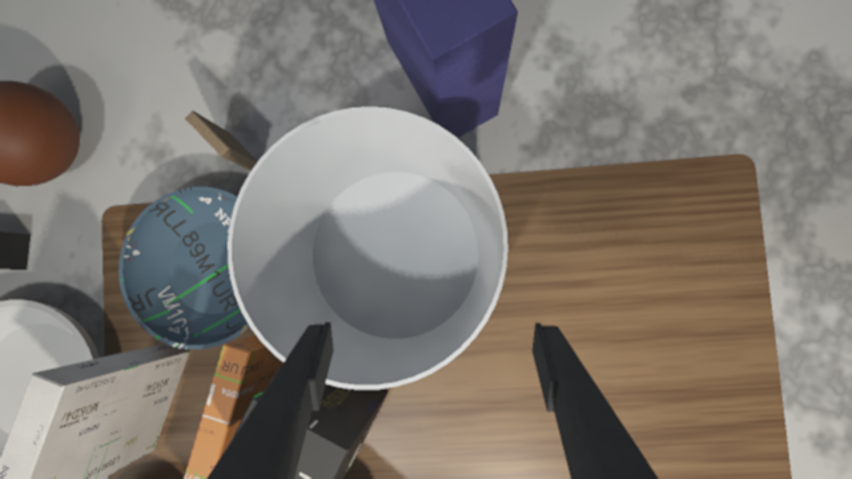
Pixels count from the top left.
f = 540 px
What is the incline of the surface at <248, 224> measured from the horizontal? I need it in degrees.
about 89°
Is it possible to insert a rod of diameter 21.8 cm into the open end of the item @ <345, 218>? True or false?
false
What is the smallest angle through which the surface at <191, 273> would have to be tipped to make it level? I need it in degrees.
about 0°
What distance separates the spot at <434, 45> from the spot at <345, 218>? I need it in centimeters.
about 15.8 cm
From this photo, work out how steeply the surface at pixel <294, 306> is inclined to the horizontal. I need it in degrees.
about 84°
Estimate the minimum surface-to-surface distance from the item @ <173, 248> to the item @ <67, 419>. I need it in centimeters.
about 0.8 cm
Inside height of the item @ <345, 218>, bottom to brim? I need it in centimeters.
about 10.1 cm
